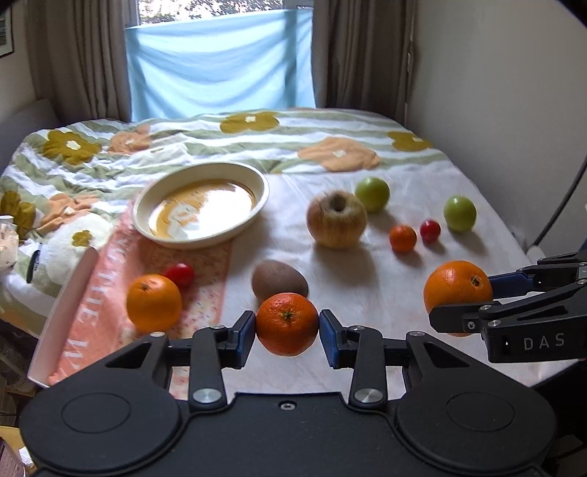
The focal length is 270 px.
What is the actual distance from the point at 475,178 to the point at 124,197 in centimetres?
135.4

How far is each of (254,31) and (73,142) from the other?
1125mm

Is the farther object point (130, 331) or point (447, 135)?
point (447, 135)

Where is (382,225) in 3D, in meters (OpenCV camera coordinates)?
(0.134, -0.042, 0.369)

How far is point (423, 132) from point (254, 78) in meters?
1.008

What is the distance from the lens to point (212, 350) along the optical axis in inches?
3.42

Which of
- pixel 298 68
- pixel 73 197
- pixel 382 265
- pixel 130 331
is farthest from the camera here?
pixel 298 68

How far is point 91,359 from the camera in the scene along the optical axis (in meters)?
0.217

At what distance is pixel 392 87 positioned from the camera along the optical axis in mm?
1287

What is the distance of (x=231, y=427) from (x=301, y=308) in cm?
9.4

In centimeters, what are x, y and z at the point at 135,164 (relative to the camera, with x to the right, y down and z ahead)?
(-60.0, -35.8, 91.7)

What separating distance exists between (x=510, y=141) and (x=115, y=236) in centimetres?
118.8

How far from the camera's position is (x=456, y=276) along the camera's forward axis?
162 mm

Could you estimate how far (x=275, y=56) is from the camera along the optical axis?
128.5 cm

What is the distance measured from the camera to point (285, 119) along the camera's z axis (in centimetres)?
110.8

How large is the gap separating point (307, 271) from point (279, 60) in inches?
60.26

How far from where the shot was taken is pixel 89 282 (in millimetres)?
280

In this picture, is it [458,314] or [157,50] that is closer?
[458,314]

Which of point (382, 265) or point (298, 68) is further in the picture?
point (298, 68)

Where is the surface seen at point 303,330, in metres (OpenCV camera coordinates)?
(0.008, 0.039, 0.138)

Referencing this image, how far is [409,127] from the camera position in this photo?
1353 millimetres

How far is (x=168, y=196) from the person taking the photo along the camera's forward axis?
0.411m

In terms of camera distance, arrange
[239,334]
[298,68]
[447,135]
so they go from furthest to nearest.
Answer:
[298,68] > [447,135] > [239,334]
